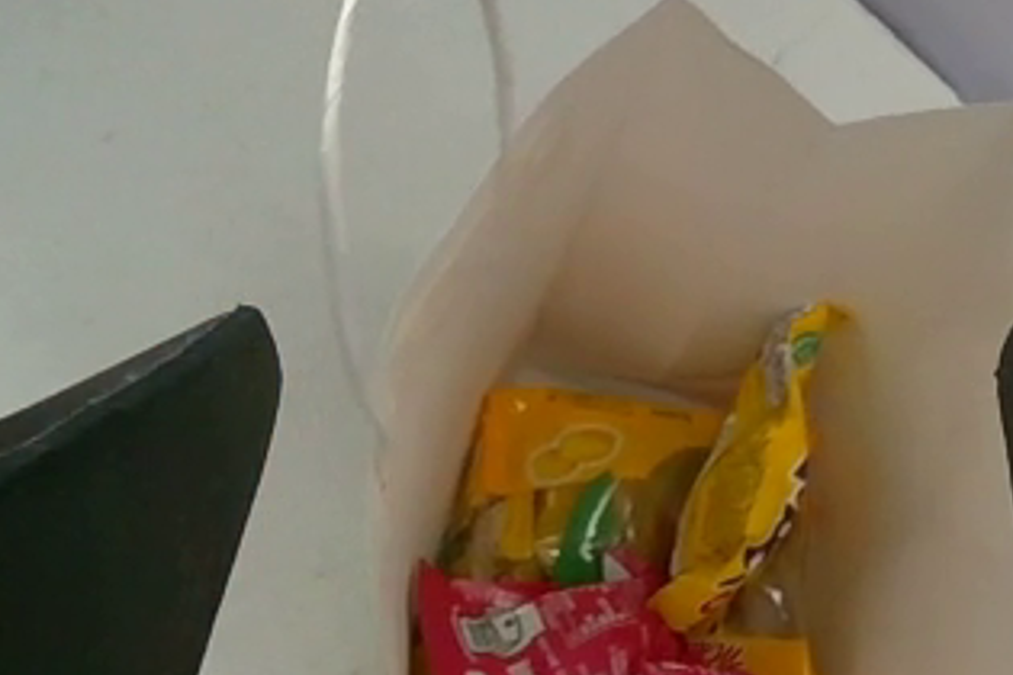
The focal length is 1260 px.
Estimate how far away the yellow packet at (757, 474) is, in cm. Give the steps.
Real size ≈ 11.9 cm
Endpoints: (683, 633), (835, 310)
Size in the image = sqrt((835 - 683)^2 + (633 - 310)^2) = 357 px
Distance from the camera = focal length * real size / size in the image = 1260 * 11.9 / 357 = 42.0 cm
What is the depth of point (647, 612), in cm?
42.0
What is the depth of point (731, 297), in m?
0.430
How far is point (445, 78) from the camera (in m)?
0.612
